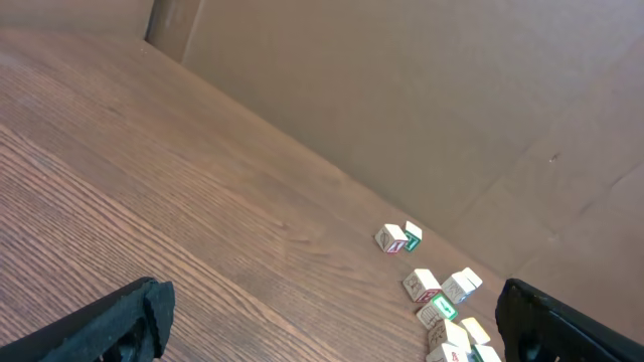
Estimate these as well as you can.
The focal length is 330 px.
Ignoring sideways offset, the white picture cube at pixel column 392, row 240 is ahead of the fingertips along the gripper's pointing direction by 31 cm.
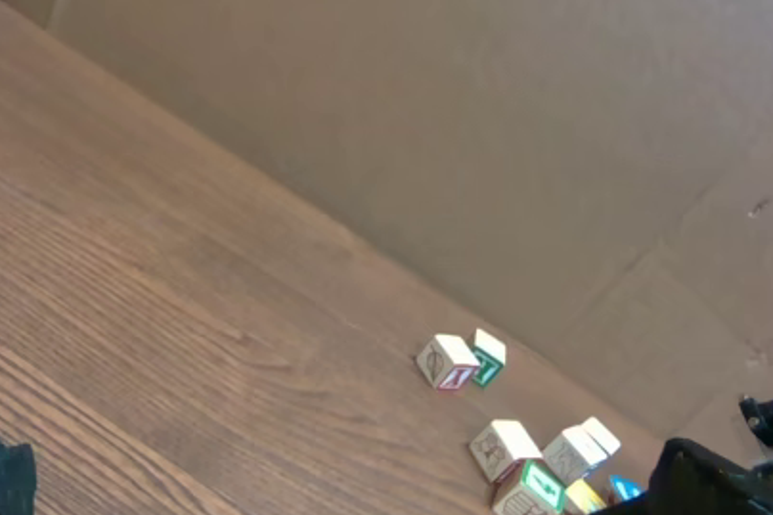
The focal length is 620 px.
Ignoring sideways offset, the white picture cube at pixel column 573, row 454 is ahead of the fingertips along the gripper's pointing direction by 27 cm.
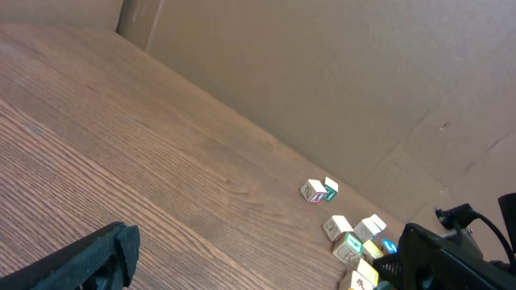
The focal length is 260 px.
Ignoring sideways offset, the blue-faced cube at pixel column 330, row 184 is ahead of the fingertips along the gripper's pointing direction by 35 cm.
